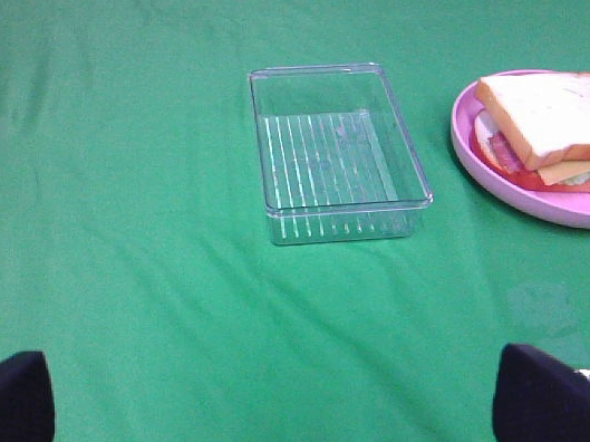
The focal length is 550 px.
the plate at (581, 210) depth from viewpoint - 0.454 m
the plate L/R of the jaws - right
